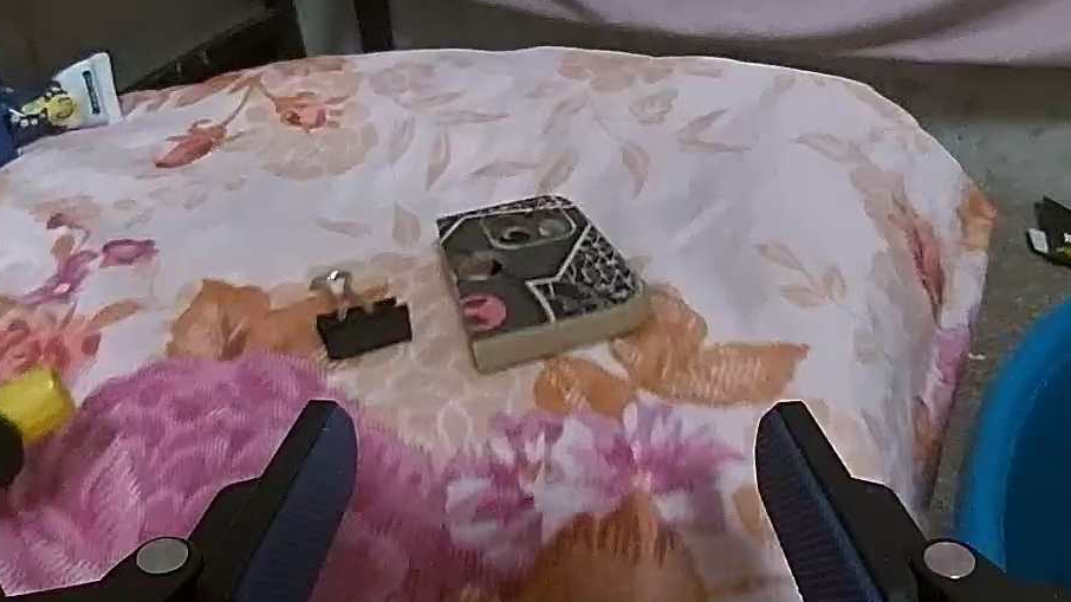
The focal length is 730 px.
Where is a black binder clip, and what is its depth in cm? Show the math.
Location: (359, 328)
Edges: (316, 322), (394, 299)
Size in pixels = √((394 - 316)² + (322 - 299)²) = 81 px
True size ≈ 2.3 cm
Depth = focal length · true size / size in pixels = 730 · 2.3 / 81 = 20.7 cm
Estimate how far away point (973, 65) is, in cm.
93.3
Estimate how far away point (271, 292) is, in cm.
21.5
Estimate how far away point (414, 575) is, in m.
0.13
